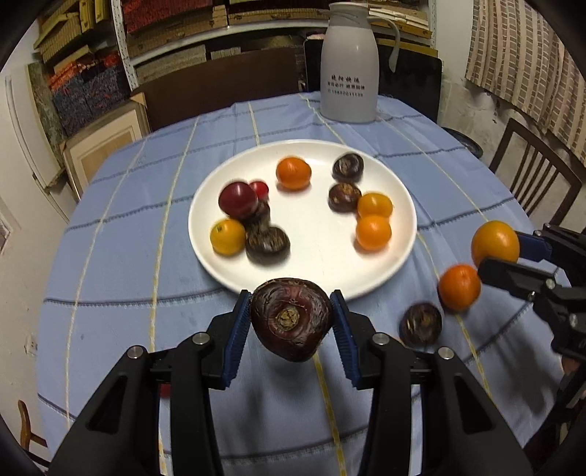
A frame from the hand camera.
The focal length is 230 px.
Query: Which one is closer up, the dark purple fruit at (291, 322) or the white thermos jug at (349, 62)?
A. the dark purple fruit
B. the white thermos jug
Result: A.
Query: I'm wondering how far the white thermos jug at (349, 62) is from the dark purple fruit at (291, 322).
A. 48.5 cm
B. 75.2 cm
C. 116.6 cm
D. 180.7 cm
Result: A.
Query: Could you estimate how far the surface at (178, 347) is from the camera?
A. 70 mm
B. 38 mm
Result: A.
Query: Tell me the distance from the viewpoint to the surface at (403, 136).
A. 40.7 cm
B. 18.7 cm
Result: A.
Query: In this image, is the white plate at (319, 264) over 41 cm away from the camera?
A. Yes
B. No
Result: B.
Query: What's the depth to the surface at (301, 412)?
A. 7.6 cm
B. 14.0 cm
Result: B.
